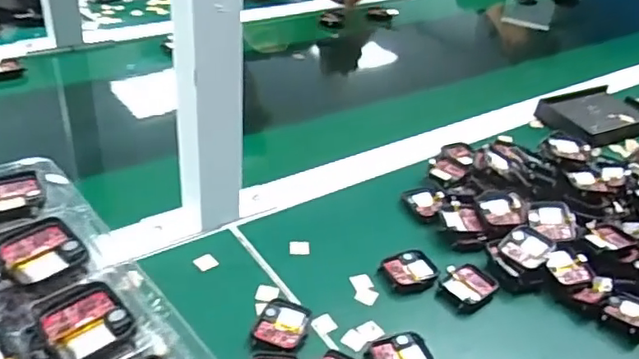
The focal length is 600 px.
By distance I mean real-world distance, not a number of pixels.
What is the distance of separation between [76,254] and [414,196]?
14.01 inches

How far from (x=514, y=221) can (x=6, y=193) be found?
40.9 centimetres

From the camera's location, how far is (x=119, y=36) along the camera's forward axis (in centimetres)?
82.9

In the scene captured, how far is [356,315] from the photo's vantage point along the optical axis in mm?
467

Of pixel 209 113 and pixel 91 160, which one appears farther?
pixel 91 160

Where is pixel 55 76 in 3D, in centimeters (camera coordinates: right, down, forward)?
(-37.1, -14.5, 83.8)

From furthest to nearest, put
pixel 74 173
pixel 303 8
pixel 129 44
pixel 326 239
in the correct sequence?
pixel 303 8, pixel 74 173, pixel 129 44, pixel 326 239

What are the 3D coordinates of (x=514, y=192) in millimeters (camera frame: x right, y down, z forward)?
(186, 12, 569)

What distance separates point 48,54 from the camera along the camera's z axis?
818mm

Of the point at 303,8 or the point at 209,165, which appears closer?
the point at 209,165

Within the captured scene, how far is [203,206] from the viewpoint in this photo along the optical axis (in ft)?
1.686

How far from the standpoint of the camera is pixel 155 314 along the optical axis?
0.925 ft

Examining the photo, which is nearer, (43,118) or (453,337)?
(453,337)

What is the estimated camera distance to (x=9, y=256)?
0.996ft

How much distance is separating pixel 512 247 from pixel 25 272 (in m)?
0.379

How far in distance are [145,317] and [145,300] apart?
1.4cm

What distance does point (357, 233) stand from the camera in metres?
0.547

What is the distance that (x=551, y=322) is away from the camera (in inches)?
18.90

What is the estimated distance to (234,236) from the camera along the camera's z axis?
0.525 m

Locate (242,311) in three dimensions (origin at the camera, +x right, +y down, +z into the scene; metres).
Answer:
(-0.059, 0.100, 0.453)

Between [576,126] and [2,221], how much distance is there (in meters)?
0.625

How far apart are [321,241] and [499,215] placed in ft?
0.550

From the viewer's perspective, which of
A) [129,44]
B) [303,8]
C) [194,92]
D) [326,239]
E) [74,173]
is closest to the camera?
[194,92]
